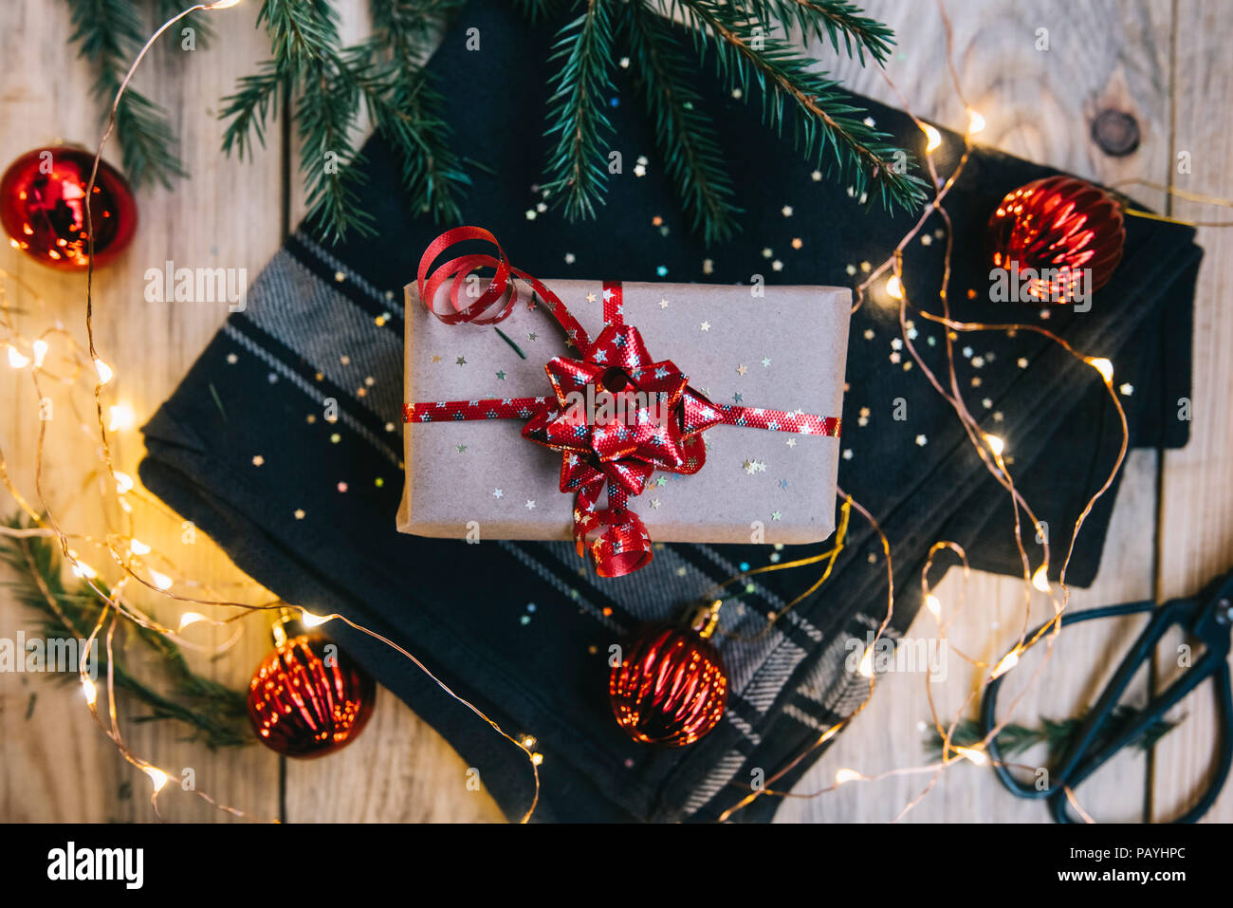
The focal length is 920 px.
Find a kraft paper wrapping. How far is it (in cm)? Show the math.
Pixel: (672, 328)
Opposite edges: (406, 432), (842, 395)
Size in the image = sqrt((842 - 406)^2 + (432 - 395)^2) = 438 px
Physical size: about 19.2 cm
Depth = focal length * physical size / size in the image = 920 * 19.2 / 438 = 40.3 cm
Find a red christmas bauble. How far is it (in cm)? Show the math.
Pixel: (671, 684)
Opposite edges: (640, 740), (713, 606)
Size in the image = sqrt((713 - 640)^2 + (740 - 606)^2) = 153 px
Physical size: about 7.1 cm
Depth = focal length * physical size / size in the image = 920 * 7.1 / 153 = 42.7 cm
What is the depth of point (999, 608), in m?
0.496
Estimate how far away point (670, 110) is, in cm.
44.0
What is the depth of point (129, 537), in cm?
47.1
